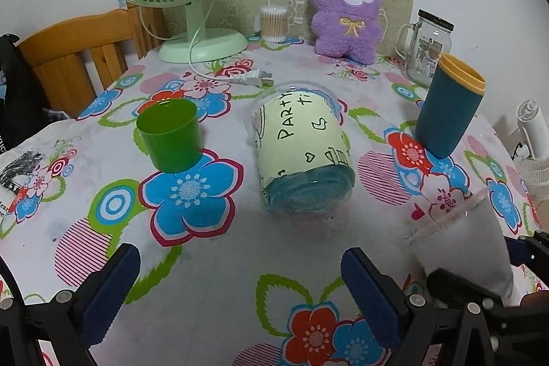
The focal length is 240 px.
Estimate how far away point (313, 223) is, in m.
0.167
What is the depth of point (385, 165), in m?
0.201
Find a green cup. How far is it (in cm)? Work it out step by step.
Position in the image: (160, 120)
Opposite edges: (142, 139), (200, 132)
Apparent size = sqrt((200 - 142)^2 + (139 - 132)^2) = 58 px
True size ≈ 4.8 cm
Distance from the camera = focal length * true size / apparent size = 240 * 4.8 / 58 = 19.9 cm
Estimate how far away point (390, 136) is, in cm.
22.9
